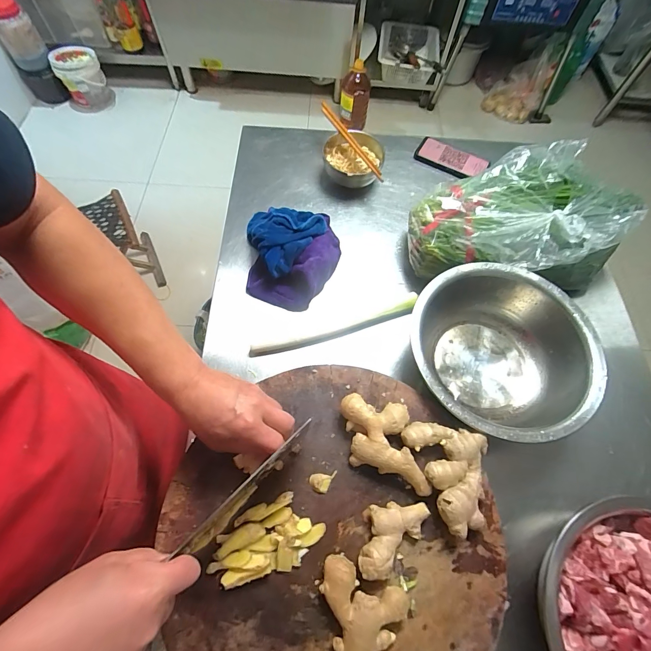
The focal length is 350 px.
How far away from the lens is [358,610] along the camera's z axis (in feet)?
1.270

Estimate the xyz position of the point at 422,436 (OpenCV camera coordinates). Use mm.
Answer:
(130, 149, 470)

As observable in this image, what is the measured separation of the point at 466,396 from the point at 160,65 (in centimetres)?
259.7

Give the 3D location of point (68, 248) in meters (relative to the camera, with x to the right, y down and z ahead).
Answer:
(-0.248, -0.074, 0.339)

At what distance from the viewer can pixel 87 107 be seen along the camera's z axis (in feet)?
7.006

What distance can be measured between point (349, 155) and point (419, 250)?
31.8 centimetres

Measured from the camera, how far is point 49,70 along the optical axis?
2.004 m

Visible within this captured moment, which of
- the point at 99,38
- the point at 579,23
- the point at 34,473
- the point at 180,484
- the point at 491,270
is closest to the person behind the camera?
the point at 34,473

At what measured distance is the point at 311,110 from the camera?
2.263 metres

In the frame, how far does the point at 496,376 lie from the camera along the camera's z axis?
1.993 ft

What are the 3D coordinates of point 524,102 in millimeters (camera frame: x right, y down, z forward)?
(1234, -1382, 2176)

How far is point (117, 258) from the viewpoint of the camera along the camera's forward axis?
0.378 meters

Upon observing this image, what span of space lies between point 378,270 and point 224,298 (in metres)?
0.319

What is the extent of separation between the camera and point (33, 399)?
26.9cm

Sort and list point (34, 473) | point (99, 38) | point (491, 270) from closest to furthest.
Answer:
1. point (34, 473)
2. point (491, 270)
3. point (99, 38)

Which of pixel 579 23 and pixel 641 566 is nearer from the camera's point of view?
pixel 641 566

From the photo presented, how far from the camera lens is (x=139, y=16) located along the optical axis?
1.964 metres

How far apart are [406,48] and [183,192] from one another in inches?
63.58

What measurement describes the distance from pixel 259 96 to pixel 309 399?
2409 millimetres

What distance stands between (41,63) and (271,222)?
2.380 m

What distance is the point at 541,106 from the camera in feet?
7.218

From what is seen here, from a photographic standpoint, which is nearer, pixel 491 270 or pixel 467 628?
pixel 467 628
